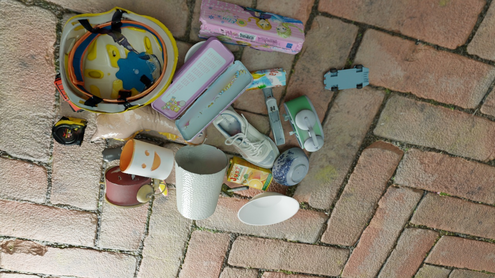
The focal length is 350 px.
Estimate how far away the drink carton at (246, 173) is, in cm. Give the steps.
Opposite edges: (228, 167), (272, 179)
Actual span ≈ 12.4 cm
Span in pixels = √((272 − 228)² + (179 − 167)²) = 46 px
Distance from the camera = focal length × actual span / span in pixels = 350 × 12.4 / 46 = 94.3 cm
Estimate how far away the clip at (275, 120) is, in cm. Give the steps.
Opposite edges: (267, 87), (280, 145)
Actual span ≈ 14.8 cm
Span in pixels = √((280 − 267)² + (145 − 87)²) = 59 px
Distance from the camera = focal length × actual span / span in pixels = 350 × 14.8 / 59 = 87.8 cm
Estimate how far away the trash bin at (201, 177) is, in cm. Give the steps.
Opposite edges: (202, 144), (202, 219)
Actual span ≈ 19.5 cm
Span in pixels = 219 − 144 = 75 px
Distance from the camera = focal length × actual span / span in pixels = 350 × 19.5 / 75 = 91.0 cm
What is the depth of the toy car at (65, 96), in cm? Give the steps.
Opposite edges: (55, 76), (79, 112)
Actual span ≈ 10.0 cm
Span in pixels = √((79 − 55)² + (112 − 76)²) = 43 px
Distance from the camera = focal length × actual span / span in pixels = 350 × 10.0 / 43 = 81.4 cm
